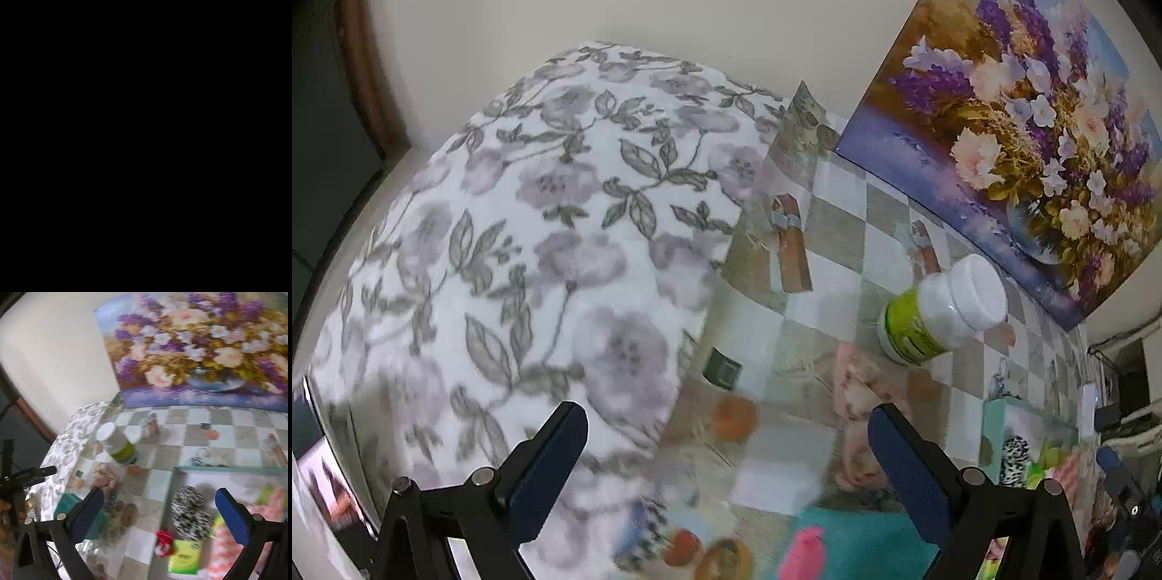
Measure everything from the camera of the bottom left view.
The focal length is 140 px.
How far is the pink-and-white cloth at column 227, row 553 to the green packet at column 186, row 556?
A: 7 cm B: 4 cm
A: 7 cm
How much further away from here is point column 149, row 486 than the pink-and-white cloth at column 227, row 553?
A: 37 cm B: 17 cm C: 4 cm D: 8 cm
B: 17 cm
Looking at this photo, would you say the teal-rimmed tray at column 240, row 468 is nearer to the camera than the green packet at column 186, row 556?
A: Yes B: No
B: No
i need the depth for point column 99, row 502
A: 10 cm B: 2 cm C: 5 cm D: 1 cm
A: 10 cm
